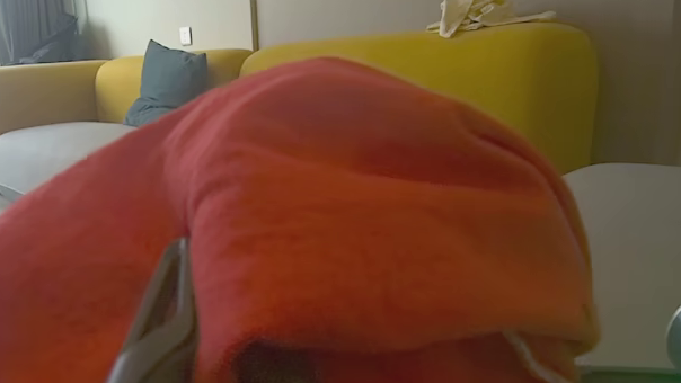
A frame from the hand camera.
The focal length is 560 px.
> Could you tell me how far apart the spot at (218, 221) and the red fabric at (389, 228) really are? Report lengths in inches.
The vector from the spot at (218, 221) to the red fabric at (389, 228) has a length of 1.1 inches.
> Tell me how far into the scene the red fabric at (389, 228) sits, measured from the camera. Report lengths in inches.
The image puts the red fabric at (389, 228) at a depth of 3.6 inches.
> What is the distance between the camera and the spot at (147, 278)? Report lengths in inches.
The image puts the spot at (147, 278) at a depth of 3.9 inches.
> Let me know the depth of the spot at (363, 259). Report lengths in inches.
In camera coordinates, the spot at (363, 259) has a depth of 3.4 inches.
